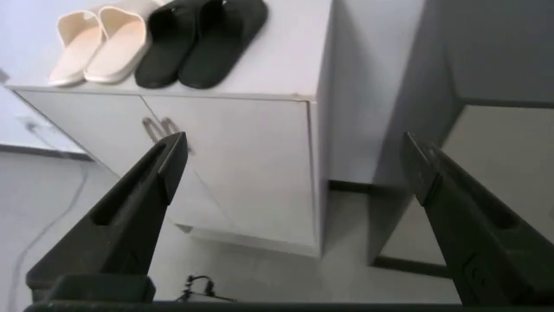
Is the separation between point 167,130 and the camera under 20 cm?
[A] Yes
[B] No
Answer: [B]
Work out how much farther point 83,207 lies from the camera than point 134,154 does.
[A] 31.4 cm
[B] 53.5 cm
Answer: [B]
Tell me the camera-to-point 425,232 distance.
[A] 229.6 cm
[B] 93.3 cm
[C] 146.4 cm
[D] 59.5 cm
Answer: [D]
